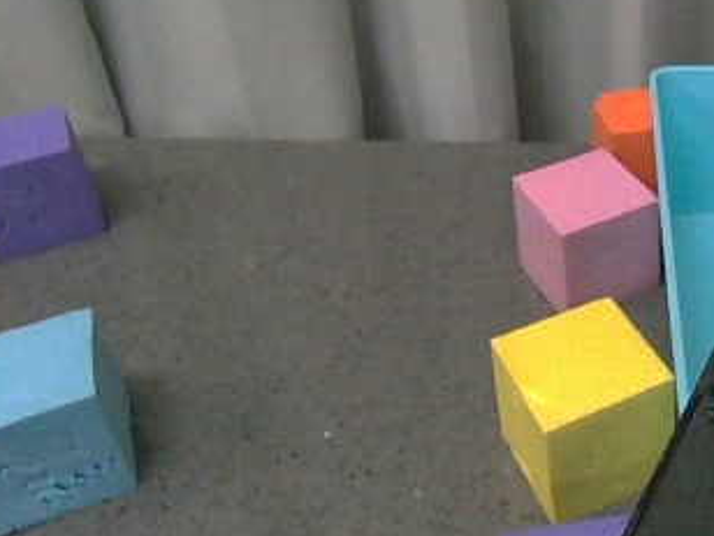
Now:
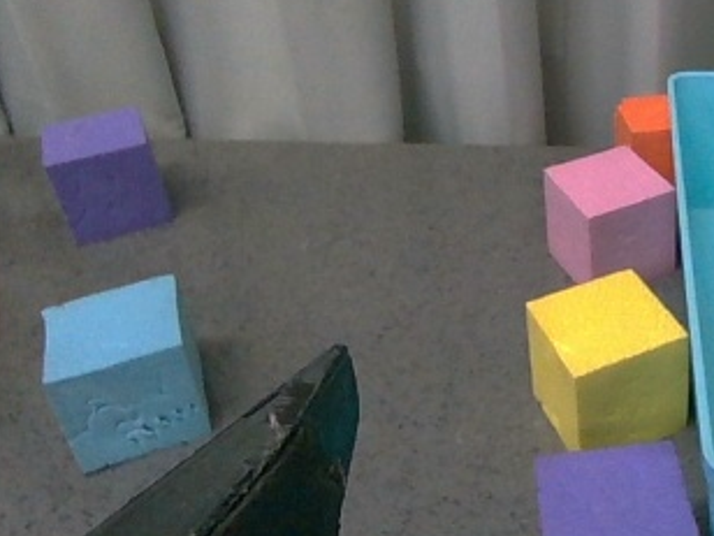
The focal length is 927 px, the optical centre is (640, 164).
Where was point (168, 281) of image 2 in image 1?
[85, 316]
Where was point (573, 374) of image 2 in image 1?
[544, 428]
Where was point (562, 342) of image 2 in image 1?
[531, 389]
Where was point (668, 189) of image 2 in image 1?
[651, 198]
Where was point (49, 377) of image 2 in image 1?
out of view
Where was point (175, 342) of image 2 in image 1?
[87, 392]
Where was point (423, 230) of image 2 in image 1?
[382, 242]
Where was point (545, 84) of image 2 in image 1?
[517, 75]
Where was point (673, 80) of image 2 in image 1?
[655, 75]
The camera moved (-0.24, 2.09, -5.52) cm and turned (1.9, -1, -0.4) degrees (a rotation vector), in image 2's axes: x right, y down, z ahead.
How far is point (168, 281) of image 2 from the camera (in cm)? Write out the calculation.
Same point in image 1: (85, 316)
Lens distortion: too large to triangulate
Depth by eye ~ 46.5 cm
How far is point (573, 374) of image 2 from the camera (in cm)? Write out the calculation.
Same point in image 1: (544, 428)
Lens distortion: small
Without the rotation = (544, 428) rotated by (-1.9, 1, 0.4) degrees = (557, 460)
Disparity in y = 460 - 374 = 86 px
Pixels from centre = 460 - 164 = 296 px
Depth = (focal length * move down - pixels from centre * move ahead) / disparity = (927 * 2.09 - 296 * (-5.52)) / 86 = (1937.43 - (-1633.92)) / 86 = 3571.35 / 86 = 41.5 cm
